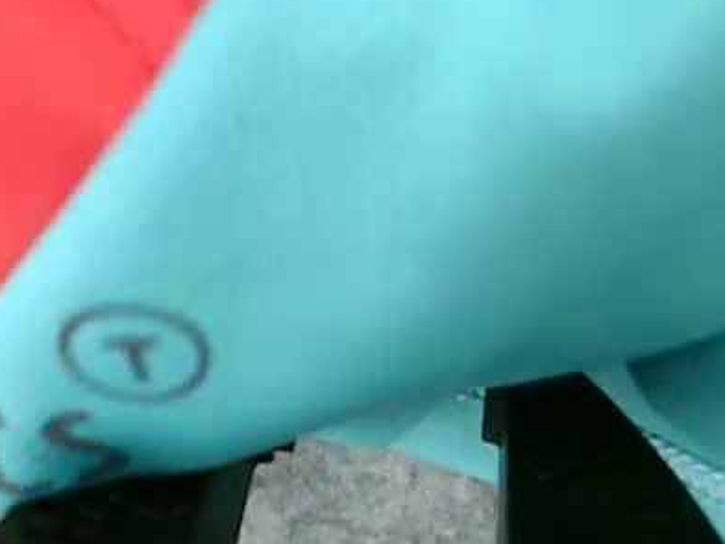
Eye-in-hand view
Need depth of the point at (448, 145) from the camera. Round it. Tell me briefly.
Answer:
The range from the camera to the point at (448, 145) is 7 cm.
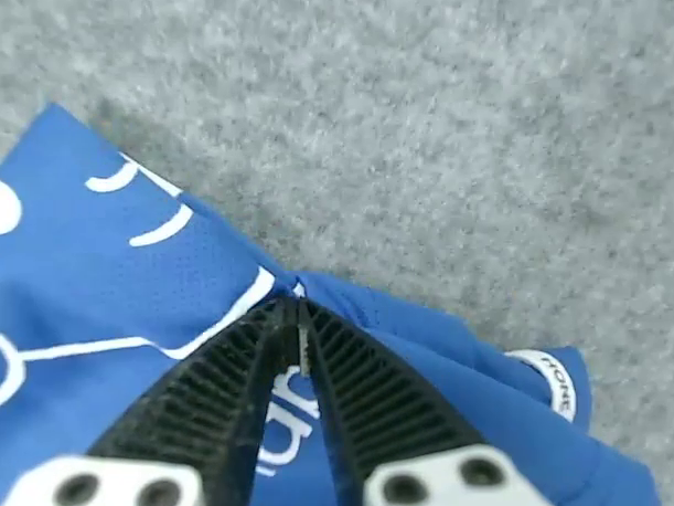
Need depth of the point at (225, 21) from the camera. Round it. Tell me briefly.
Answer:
The range from the camera to the point at (225, 21) is 13 cm.
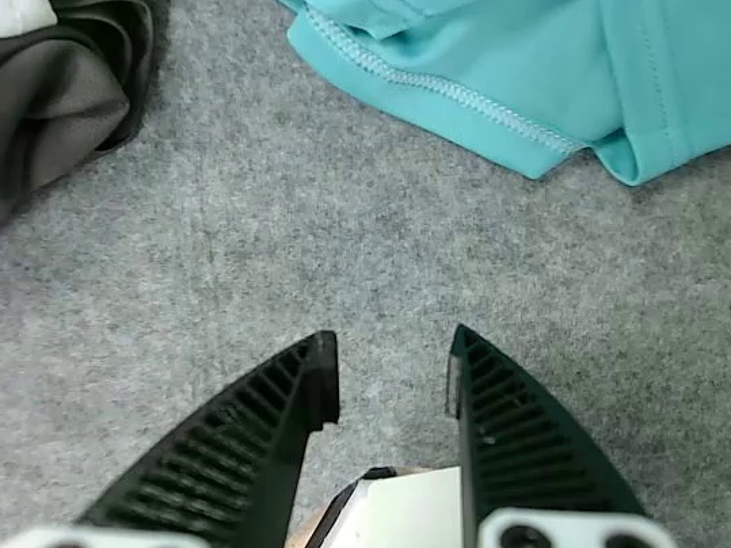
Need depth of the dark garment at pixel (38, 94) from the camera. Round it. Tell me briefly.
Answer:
The range from the camera to the dark garment at pixel (38, 94) is 20 cm.
